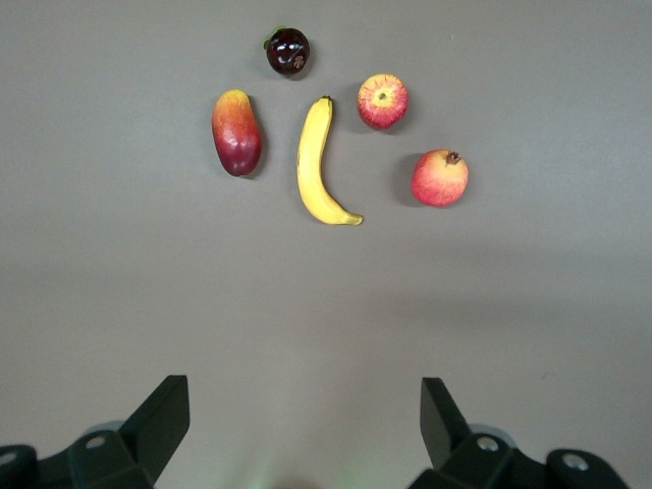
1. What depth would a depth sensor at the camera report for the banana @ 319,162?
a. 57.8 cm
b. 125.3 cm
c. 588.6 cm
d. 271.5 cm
a.
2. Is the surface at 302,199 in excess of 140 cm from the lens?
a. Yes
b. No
b.
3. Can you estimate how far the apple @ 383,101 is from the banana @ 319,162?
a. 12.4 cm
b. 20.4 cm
a.
